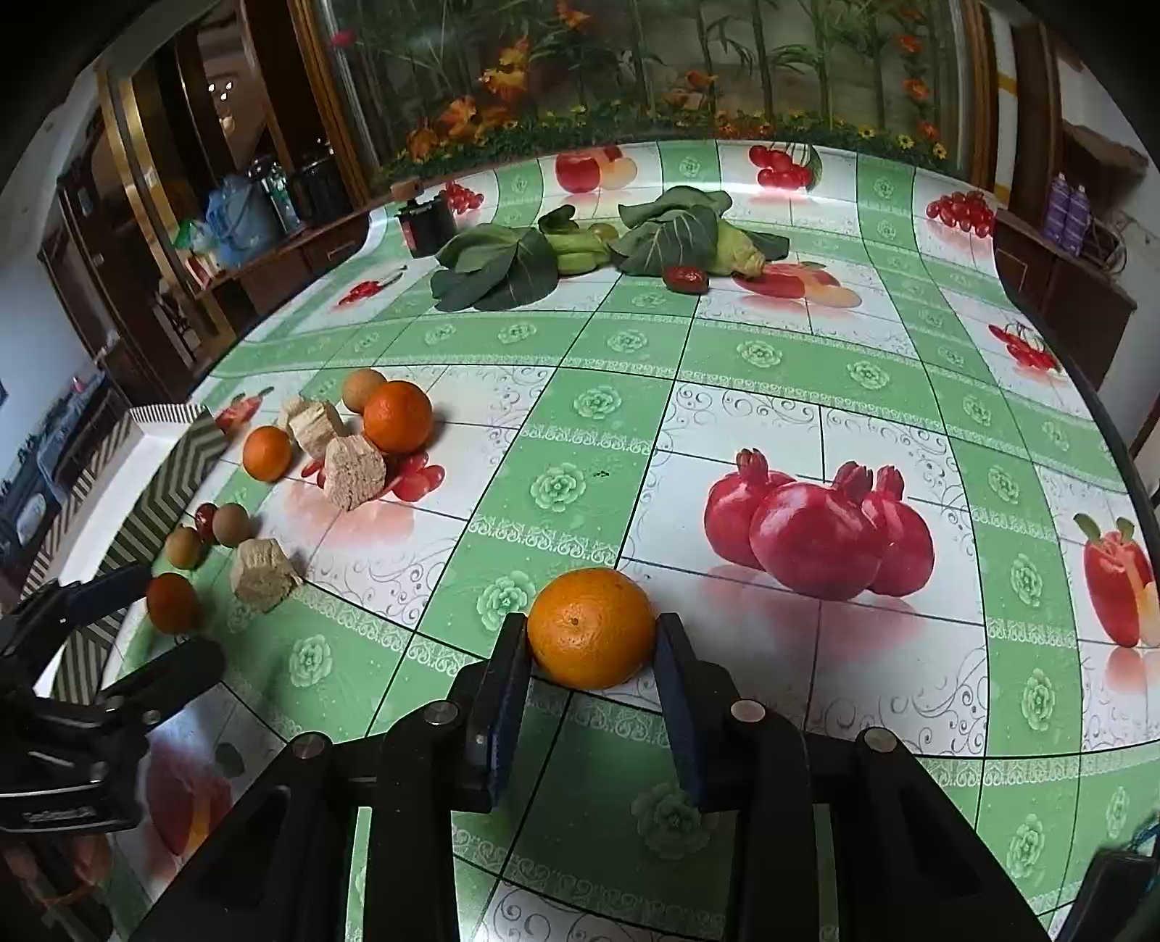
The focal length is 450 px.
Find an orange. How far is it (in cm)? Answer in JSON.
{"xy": [591, 627], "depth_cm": 10.3}
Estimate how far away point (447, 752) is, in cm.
7.0
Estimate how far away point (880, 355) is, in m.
0.192
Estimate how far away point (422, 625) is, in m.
0.142
